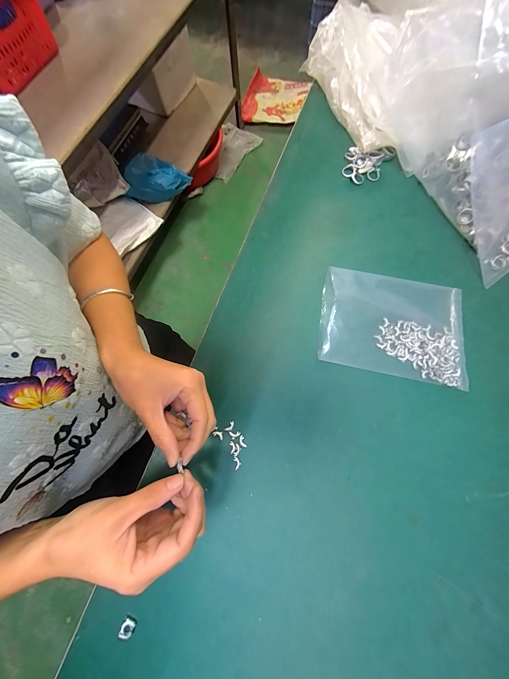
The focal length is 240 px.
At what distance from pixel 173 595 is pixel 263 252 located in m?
0.43

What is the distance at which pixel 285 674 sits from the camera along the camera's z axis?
240mm

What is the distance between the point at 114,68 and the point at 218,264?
0.70 metres

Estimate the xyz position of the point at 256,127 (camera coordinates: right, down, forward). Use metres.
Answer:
(0.011, -1.285, 1.445)

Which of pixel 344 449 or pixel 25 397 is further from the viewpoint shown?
pixel 344 449

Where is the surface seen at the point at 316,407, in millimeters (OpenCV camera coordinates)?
(80, 87, 305)

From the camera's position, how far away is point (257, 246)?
369mm

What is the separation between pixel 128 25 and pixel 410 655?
1.55 m

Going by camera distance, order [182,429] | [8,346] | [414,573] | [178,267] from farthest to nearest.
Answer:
[178,267]
[414,573]
[182,429]
[8,346]

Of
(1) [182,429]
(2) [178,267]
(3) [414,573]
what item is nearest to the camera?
(1) [182,429]

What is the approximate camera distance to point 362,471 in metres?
0.29

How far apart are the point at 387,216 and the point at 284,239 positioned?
17.1cm

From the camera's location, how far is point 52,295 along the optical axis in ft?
0.63

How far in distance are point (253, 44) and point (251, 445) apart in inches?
100.07

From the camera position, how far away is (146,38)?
766 millimetres

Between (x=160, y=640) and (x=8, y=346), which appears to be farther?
(x=160, y=640)

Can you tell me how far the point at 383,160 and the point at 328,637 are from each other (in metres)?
0.65

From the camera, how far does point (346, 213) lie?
38.5cm

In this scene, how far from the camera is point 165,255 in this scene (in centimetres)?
122.8

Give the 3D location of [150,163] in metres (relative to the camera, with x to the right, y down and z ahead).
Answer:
(-0.427, -0.727, 0.987)

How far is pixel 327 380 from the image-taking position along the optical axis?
0.31m

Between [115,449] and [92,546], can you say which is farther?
[115,449]

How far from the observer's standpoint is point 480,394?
1.007 ft
